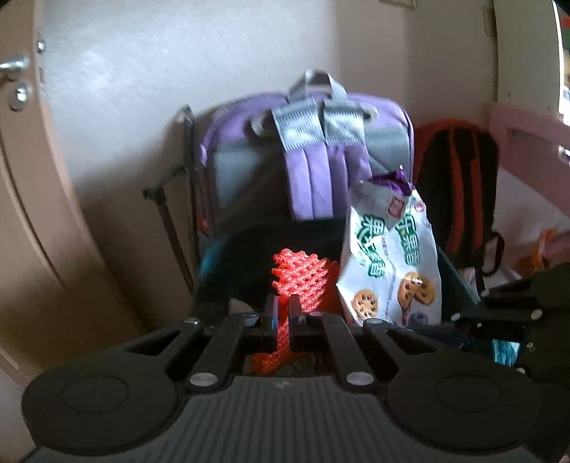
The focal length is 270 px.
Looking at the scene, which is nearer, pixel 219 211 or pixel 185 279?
pixel 219 211

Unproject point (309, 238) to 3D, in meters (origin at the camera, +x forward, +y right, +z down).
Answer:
(0.296, 0.031, 0.001)

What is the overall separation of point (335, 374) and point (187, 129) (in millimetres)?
483

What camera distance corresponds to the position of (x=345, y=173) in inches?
12.03

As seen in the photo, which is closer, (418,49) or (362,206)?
(362,206)

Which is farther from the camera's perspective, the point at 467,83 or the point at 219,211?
the point at 467,83

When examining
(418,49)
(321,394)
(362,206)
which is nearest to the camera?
(321,394)

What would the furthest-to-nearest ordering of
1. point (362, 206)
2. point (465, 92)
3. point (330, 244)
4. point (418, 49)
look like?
1. point (465, 92)
2. point (418, 49)
3. point (330, 244)
4. point (362, 206)

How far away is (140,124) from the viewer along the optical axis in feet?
1.421

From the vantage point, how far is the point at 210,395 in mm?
54

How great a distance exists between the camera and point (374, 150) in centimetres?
30.9

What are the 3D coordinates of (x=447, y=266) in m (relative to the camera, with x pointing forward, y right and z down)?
(0.206, 0.148, 0.026)

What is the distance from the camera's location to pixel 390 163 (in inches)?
12.85

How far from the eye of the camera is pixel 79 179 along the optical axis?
1.530 feet

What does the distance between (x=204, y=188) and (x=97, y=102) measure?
351 millimetres

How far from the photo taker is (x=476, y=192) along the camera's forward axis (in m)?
0.460

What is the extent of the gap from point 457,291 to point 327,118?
220 millimetres

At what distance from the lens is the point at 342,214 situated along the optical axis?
330 mm

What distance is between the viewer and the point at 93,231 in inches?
21.23

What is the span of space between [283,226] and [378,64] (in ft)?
1.267

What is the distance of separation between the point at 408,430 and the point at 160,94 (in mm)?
540

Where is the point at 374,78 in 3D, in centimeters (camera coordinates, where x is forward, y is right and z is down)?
(42.6, 17.6, -30.5)

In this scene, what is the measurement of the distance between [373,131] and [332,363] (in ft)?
0.979
